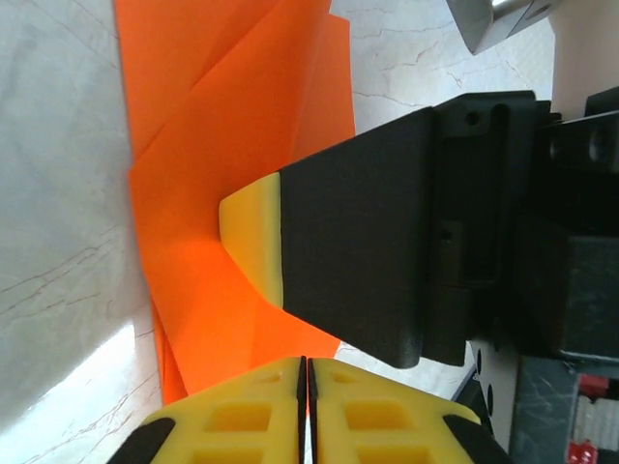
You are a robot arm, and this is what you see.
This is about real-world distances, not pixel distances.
The straight-line distance between pixel [248, 413] and pixel [298, 53] is 4.8 inches.
Measured in 3D, the distance from pixel [363, 410] to pixel [326, 83] is 4.9 inches.
The estimated distance from pixel [105, 380] to pixel [311, 256] is 2.7 inches.
The z-distance from the camera to pixel [298, 53] is 5.5 inches.
